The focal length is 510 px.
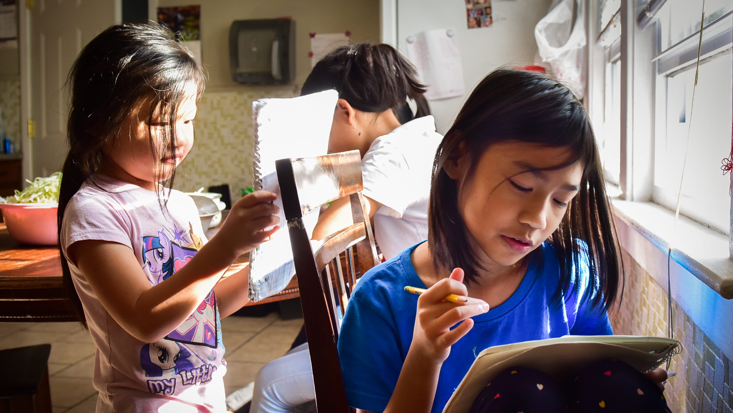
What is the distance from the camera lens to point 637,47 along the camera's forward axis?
4.77ft

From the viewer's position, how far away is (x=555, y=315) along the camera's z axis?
0.84m

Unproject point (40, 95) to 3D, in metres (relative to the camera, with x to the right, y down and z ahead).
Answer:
(-2.45, -0.84, 3.84)

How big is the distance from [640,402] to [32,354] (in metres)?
1.53

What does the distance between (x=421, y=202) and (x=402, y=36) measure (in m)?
1.37

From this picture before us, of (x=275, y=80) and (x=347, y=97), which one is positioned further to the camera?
(x=275, y=80)

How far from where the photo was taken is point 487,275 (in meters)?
0.85

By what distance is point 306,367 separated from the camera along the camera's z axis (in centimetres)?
116

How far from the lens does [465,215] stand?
80 centimetres

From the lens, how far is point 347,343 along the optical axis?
0.74 m

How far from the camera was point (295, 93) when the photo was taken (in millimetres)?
3846

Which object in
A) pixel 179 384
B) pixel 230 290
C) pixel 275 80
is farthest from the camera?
pixel 275 80

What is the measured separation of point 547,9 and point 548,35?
0.72 ft

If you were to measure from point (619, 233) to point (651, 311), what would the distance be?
23cm

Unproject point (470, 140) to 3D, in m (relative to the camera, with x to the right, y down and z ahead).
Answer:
(0.16, -0.10, 0.78)

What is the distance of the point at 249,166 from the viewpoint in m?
4.11

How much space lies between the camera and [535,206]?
716 mm

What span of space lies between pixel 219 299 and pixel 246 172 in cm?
311

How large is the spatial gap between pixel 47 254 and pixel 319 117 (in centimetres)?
94

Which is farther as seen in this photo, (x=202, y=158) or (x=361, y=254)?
(x=202, y=158)

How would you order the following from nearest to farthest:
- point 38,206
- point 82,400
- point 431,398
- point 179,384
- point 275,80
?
point 431,398, point 179,384, point 38,206, point 82,400, point 275,80

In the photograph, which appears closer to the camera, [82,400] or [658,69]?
[658,69]

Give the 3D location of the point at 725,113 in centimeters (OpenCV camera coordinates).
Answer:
(71, -18, 101)
